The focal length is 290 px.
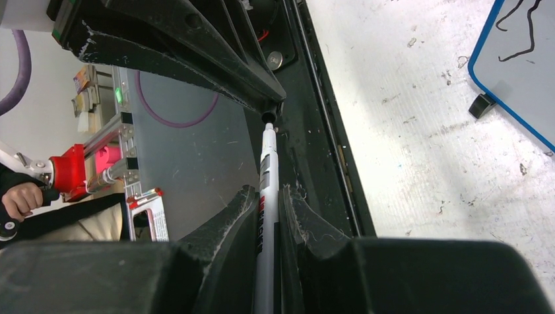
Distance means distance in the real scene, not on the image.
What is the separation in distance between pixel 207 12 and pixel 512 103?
266mm

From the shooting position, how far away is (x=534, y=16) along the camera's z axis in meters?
0.179

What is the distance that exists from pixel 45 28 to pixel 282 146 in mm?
324

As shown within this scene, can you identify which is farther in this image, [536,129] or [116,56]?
[536,129]

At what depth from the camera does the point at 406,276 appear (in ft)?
0.099

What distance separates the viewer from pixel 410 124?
33.1 centimetres

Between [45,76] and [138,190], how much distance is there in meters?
2.071

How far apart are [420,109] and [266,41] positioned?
256mm

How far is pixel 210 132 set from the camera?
541 mm

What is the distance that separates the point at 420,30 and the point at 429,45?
0.022 meters

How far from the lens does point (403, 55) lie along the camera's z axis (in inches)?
13.25

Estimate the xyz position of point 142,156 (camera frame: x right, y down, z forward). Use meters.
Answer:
(-0.330, -0.001, 0.692)

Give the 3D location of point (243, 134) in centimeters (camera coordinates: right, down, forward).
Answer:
(-5.8, -3.9, 48.8)

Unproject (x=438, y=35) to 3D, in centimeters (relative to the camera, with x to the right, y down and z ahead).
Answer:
(17.8, -13.4, 31.5)

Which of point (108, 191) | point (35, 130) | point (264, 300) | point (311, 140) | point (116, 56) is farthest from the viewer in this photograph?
point (35, 130)

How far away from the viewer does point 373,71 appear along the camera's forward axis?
35.7cm

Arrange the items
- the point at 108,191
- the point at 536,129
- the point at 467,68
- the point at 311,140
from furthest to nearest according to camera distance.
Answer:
the point at 108,191
the point at 311,140
the point at 467,68
the point at 536,129

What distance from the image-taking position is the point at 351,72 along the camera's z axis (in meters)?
0.376

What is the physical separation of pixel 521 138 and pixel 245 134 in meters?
0.358

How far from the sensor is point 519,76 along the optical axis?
223mm

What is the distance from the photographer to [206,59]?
0.569ft

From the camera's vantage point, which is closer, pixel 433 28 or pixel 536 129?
pixel 536 129

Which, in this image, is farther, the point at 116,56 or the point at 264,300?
the point at 116,56
